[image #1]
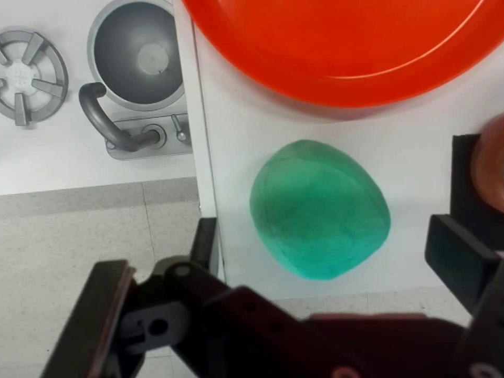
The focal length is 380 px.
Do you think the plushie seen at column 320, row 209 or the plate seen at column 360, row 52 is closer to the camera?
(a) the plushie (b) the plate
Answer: (a) the plushie
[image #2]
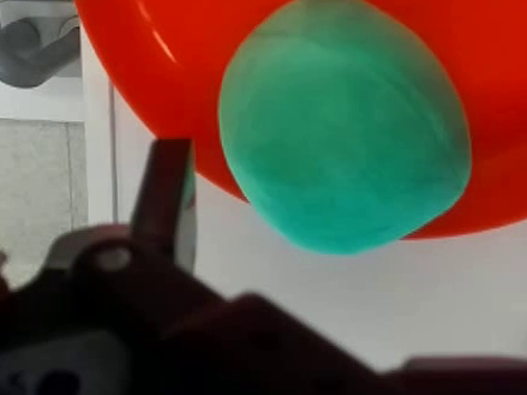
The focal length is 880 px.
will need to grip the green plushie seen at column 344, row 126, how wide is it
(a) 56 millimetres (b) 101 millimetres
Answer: (a) 56 millimetres
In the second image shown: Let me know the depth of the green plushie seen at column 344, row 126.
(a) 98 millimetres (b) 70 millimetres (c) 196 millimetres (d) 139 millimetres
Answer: (c) 196 millimetres
